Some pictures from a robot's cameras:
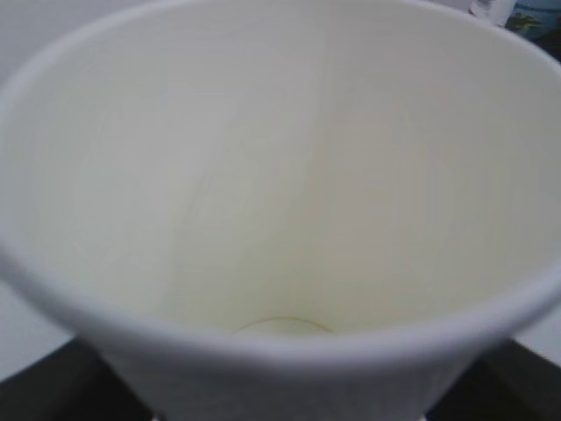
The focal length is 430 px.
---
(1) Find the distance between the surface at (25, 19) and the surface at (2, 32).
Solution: ~2.5 centimeters
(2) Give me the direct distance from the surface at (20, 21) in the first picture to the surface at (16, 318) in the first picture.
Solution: 31.9 centimeters or so.
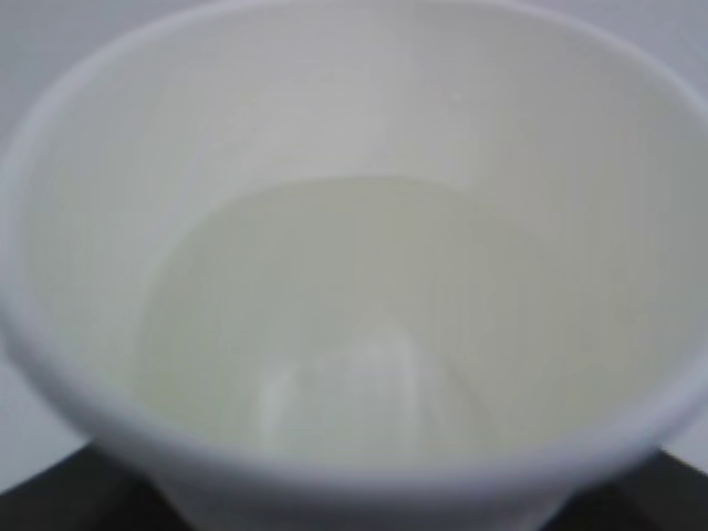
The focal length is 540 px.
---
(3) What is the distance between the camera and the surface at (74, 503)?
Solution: I'd say 6.5 centimeters.
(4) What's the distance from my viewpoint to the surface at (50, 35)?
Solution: About 26.9 centimeters.
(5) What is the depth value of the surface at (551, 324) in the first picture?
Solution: 26.4 centimeters or so.
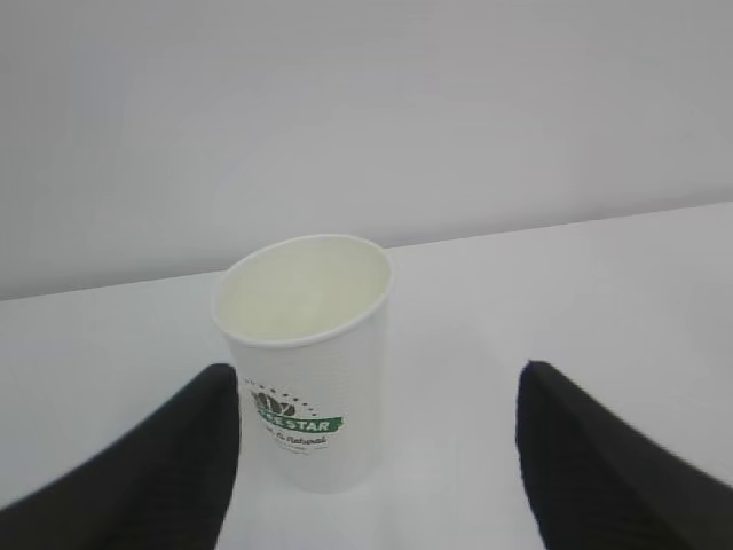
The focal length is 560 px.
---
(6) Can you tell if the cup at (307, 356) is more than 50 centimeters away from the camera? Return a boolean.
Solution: false
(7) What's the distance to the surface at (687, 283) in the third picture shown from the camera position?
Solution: Somewhere near 41.9 centimeters.
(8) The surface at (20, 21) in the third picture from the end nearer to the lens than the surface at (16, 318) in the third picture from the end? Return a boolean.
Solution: false
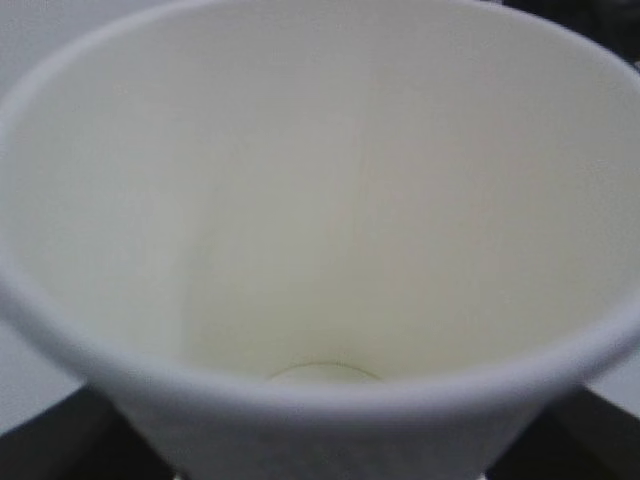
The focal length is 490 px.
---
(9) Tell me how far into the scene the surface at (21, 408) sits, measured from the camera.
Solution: That's 25.3 centimeters.
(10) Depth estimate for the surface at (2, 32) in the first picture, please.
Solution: Around 41.6 centimeters.
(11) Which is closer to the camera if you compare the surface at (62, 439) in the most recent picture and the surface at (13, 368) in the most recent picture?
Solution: The surface at (62, 439) in the most recent picture is closer.
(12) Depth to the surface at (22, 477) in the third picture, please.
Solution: Close to 32.3 centimeters.
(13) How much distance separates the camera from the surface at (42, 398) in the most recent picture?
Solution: The depth is 25.9 centimeters.
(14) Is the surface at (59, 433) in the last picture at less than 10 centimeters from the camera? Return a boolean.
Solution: true
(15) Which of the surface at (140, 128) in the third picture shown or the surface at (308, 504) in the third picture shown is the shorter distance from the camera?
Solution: The closer one is the surface at (308, 504) in the third picture shown.
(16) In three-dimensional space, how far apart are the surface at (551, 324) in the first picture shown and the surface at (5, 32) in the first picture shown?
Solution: Best guess: 51.4 centimeters.
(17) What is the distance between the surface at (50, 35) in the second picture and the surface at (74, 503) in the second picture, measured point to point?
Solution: Estimated: 27.0 centimeters.
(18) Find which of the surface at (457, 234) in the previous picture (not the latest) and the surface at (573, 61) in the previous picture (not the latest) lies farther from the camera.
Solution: the surface at (457, 234) in the previous picture (not the latest)
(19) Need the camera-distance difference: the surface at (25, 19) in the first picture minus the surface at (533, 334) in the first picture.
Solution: Depth difference is 17.0 centimeters.
